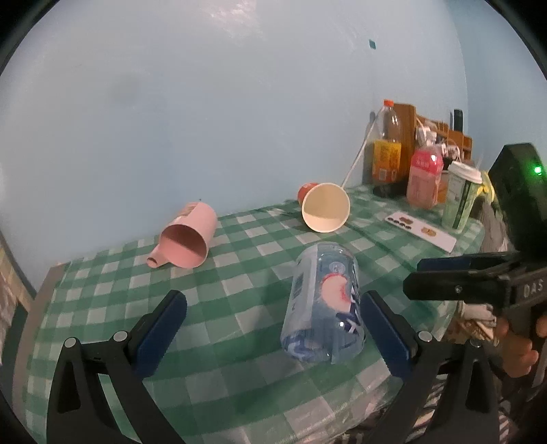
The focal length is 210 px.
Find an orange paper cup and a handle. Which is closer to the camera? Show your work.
Orange paper cup: at (325, 206), depth ≈ 38.7 cm
Handle: at (159, 257), depth ≈ 28.8 cm
Comparison: 28.8 < 38.7
Closer to the camera: handle
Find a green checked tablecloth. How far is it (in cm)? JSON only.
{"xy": [238, 300], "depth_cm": 23.9}
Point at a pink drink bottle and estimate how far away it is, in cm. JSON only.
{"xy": [424, 177], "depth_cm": 39.5}
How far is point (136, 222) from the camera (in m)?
0.366
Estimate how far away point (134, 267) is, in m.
0.294
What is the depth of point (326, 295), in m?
0.154
